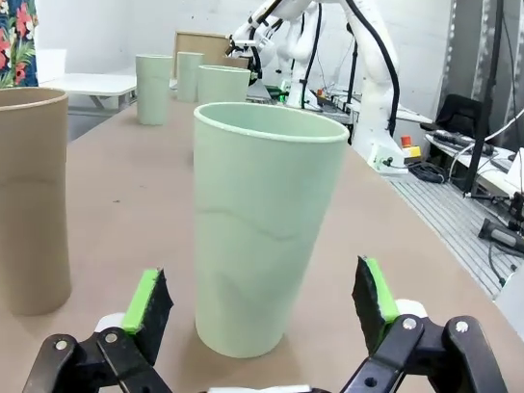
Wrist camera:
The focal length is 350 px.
What gripper opening do I need for the mint cup near (268, 224)?
a: 3 in b: 1 in c: 2 in
a
How far is the tan cup near (10, 196) to the mint cup near (268, 224)?
a: 6 in b: 21 in c: 11 in
a
